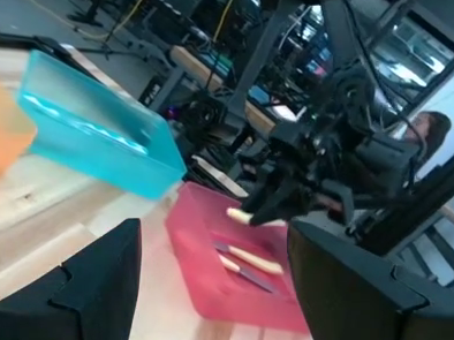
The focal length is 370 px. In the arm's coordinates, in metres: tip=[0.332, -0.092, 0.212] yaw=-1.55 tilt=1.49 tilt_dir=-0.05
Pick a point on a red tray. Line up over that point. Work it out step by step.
Red tray: at (228, 300)
Where the gripper would land: below the image
Gap right in the image: about 0.186 m
Gap up in the image: about 0.221 m
Image right, in the arm's axes = (cos(yaw), sin(yaw)) = (cos(-1.55), sin(-1.55)) = (0.021, -1.000)
Image up, in the arm's axes = (-sin(yaw), cos(yaw)) = (1.000, 0.021)
Move = gap right * image right + gap up * image up = 0.186 * (0.021, -1.000) + 0.221 * (1.000, 0.021) = (0.225, -0.181) m
Target = tip + move = (0.332, -0.092) + (0.225, -0.181) = (0.557, -0.273) m
Distance to move = sqrt(0.225^2 + (-0.181)^2) = 0.289 m
Lined up before the move (within 0.02 m)? 0.289 >= 0.02, so no
